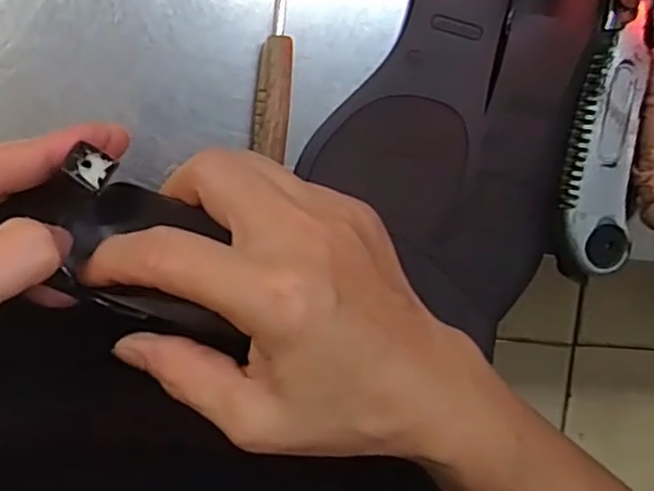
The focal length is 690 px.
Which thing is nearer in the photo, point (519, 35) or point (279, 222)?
point (279, 222)

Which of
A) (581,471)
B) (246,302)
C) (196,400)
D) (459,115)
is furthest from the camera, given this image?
(459,115)

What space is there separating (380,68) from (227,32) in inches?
3.18

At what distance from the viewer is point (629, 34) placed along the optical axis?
369 mm

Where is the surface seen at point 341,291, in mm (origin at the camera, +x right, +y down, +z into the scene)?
(4, 15, 228)

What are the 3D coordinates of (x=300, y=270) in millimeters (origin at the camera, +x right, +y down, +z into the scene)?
(-9, 8, 221)

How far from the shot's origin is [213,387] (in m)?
0.241

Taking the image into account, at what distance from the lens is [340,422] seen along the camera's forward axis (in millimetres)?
235

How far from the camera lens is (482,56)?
36.0 centimetres

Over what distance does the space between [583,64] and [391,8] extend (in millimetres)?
106

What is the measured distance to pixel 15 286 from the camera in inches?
8.64

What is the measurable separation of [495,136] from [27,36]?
23.8cm

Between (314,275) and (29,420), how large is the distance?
23.6 cm

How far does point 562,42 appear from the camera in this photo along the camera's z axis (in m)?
0.369

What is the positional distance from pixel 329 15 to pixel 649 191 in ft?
0.630

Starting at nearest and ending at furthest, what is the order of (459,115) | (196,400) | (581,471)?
(196,400) < (581,471) < (459,115)

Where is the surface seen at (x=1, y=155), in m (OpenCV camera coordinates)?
(-0.112, -0.031, 0.226)

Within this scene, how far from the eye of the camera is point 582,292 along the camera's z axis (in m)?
1.356

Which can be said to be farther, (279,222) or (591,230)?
(591,230)

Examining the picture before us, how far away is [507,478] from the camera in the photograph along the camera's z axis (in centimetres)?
27.0

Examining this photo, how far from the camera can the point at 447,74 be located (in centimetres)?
35.4

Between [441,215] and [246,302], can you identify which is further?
[441,215]

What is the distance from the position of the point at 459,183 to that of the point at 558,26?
0.319ft
